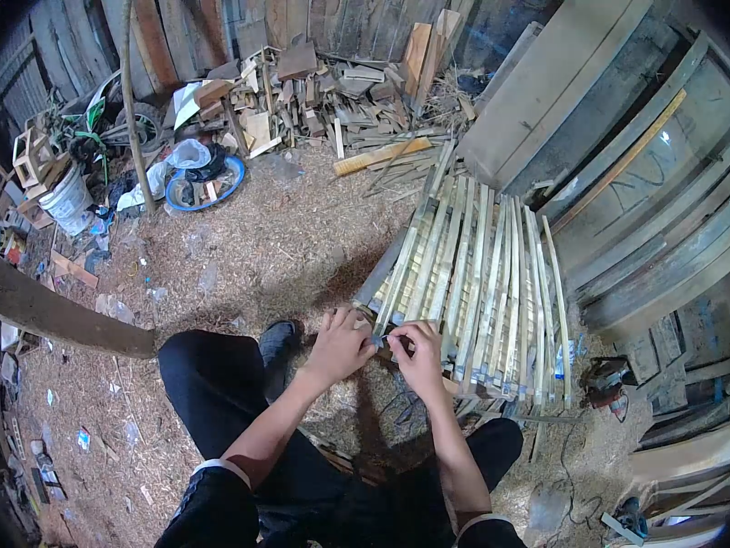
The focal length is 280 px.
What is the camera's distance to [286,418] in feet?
1.133

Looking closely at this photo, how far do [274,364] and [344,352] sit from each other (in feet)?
1.286

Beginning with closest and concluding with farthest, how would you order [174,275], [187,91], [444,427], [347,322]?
[444,427]
[347,322]
[174,275]
[187,91]

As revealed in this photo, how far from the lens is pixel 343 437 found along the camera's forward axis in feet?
2.407

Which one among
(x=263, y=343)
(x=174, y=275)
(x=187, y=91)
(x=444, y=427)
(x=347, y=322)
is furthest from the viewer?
(x=187, y=91)

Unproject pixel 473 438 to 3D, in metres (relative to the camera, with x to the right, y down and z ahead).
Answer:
(0.285, 0.432, 0.608)

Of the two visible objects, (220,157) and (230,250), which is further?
(220,157)

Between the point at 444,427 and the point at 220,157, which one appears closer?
the point at 444,427

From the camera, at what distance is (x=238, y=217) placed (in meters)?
1.072

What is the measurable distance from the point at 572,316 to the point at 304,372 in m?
1.091

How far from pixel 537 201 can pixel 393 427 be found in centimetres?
102.8

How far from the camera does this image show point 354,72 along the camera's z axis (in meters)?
1.228

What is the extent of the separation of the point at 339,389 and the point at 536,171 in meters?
1.120

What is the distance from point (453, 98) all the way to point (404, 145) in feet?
1.581

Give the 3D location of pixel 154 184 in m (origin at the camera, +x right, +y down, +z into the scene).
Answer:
(-1.032, -0.447, 1.043)

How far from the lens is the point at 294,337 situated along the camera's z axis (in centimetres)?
81.9

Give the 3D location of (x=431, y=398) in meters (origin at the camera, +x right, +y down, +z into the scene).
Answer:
(0.103, 0.193, 0.400)

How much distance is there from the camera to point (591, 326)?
2.942ft

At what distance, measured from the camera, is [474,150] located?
46.21 inches

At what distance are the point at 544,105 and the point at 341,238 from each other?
3.294ft

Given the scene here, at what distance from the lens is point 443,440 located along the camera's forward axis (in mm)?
374

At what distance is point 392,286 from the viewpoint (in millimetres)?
554

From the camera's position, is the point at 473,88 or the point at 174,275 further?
the point at 473,88
